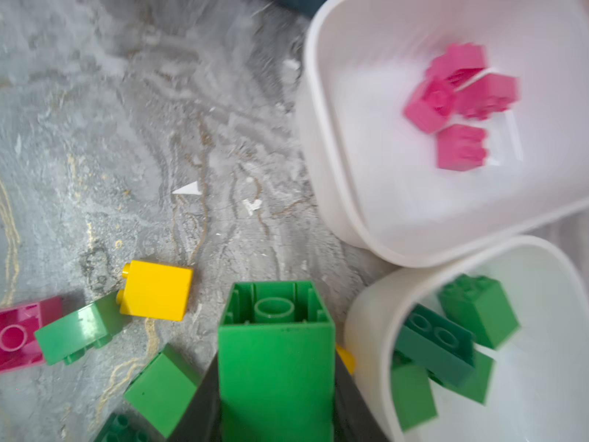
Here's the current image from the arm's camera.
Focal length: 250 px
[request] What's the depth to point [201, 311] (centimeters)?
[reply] 17.3 cm.
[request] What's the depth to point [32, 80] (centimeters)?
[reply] 14.9 cm.
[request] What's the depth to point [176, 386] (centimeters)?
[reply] 15.2 cm.
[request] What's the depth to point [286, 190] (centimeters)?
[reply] 19.8 cm.
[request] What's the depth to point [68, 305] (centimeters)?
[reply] 14.8 cm.
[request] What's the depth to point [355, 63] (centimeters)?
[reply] 20.6 cm.
